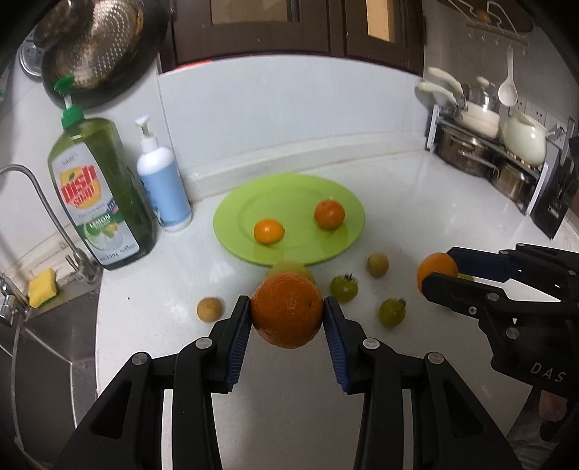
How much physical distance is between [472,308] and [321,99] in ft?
1.475

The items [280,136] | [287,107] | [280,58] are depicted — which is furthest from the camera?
[280,136]

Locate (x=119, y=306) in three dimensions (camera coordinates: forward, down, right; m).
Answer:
(0.228, 0.082, -0.225)

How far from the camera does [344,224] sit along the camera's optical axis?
0.985 feet

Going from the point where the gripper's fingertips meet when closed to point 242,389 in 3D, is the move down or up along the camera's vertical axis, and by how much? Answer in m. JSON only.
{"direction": "down", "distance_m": 0.094}

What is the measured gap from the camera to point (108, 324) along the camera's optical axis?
0.207 metres

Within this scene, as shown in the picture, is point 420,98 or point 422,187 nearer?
point 422,187

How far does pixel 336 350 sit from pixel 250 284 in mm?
178

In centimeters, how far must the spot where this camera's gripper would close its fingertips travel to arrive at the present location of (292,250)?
14.6

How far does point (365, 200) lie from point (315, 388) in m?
0.309

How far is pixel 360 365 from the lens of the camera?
7.1 cm

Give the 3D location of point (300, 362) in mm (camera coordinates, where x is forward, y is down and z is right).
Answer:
(184, 108, 13)

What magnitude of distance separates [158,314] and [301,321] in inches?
8.10

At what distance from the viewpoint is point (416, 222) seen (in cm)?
32.1

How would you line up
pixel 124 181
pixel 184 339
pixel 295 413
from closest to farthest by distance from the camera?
1. pixel 295 413
2. pixel 184 339
3. pixel 124 181

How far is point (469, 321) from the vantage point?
18.8cm

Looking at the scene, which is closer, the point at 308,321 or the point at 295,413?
the point at 308,321

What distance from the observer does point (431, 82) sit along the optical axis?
0.396 metres

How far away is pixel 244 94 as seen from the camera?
31.9cm

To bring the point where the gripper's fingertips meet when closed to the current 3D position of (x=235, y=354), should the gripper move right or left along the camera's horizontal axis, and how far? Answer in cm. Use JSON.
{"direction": "left", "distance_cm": 2.0}

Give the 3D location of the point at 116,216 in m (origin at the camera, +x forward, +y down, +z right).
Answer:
(0.230, -0.039, -0.226)

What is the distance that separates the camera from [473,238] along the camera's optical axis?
0.943 feet

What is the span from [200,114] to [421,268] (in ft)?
1.253

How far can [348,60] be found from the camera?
33.6cm

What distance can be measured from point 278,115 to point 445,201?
37.7 centimetres

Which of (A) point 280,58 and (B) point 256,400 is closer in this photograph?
(B) point 256,400

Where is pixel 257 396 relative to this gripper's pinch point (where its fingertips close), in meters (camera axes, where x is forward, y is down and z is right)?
(0.031, 0.098, -0.026)
